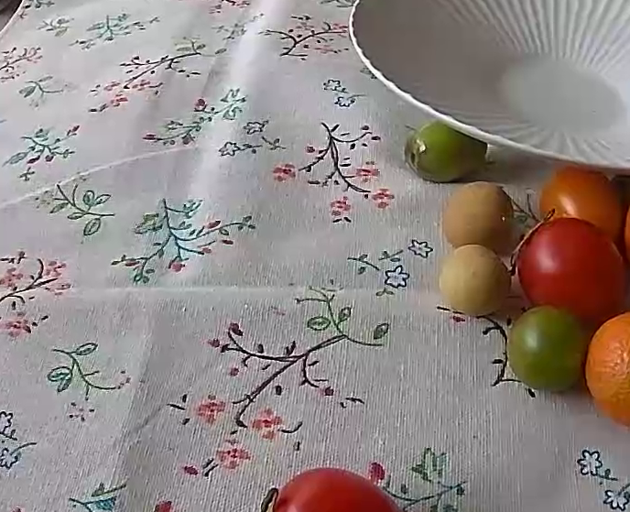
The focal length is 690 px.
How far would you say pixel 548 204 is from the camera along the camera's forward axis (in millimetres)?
252

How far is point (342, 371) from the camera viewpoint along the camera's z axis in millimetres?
225

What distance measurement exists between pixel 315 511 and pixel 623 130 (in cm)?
23.4

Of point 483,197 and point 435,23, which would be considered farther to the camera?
point 435,23

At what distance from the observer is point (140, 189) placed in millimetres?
297

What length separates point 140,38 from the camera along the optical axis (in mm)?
397

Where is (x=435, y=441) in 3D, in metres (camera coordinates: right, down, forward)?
(0.037, 0.057, 0.204)

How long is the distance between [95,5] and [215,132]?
0.209m

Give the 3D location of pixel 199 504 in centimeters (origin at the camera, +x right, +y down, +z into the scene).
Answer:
(-3.6, 7.4, 19.4)

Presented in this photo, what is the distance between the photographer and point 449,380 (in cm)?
21.9

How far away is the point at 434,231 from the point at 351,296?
1.87 inches

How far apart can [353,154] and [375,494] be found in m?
0.170

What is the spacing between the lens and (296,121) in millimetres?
318

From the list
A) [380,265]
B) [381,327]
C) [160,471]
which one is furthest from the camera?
[380,265]

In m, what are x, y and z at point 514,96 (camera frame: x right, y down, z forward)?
(0.095, -0.080, 0.318)

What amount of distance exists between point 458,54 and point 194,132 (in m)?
0.135

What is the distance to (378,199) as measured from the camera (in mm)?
281

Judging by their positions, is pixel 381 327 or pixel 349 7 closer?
pixel 381 327

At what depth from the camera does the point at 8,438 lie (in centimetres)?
21.4

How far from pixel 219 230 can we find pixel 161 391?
7.5 centimetres

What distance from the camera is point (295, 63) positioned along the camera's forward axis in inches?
13.81

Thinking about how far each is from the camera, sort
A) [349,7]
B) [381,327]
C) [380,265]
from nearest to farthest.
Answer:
[381,327]
[380,265]
[349,7]
